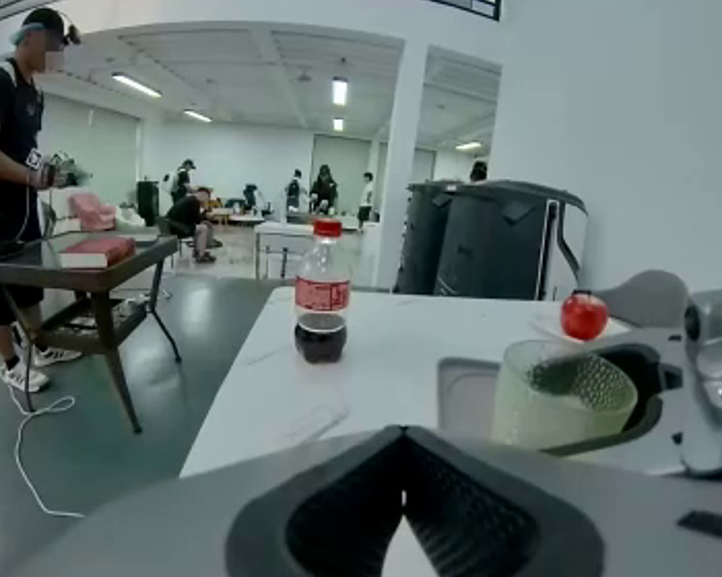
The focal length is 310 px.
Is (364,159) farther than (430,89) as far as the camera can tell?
Yes

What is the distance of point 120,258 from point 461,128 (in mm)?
4615

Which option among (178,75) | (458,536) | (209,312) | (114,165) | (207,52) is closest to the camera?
(458,536)

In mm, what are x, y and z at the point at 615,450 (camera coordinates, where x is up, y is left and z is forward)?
(-64, -95, 89)

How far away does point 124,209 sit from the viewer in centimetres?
529.6

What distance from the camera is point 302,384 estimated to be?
31.2 centimetres

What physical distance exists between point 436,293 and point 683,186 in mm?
1371

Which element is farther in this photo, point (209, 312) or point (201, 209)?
point (201, 209)

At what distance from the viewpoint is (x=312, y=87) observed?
13.290ft

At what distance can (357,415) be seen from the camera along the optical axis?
10.87 inches

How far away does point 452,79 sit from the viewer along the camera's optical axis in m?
3.086

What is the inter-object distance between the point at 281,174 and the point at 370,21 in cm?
314.7

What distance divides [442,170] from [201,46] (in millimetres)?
3707

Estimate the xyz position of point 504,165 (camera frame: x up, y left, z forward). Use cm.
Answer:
(104.8, -120.5, 235.7)

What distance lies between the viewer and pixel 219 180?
194.02 inches

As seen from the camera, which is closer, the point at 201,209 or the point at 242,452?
the point at 242,452

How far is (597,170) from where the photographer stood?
1.373 m

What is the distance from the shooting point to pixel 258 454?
22.3 centimetres

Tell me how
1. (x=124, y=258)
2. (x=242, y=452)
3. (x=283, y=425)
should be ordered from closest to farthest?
(x=242, y=452) < (x=283, y=425) < (x=124, y=258)

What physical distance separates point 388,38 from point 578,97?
1.742 metres

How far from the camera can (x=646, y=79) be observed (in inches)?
38.30

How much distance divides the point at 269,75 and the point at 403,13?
236.3cm

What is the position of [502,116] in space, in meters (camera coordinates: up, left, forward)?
(1.545, -1.235, 2.369)
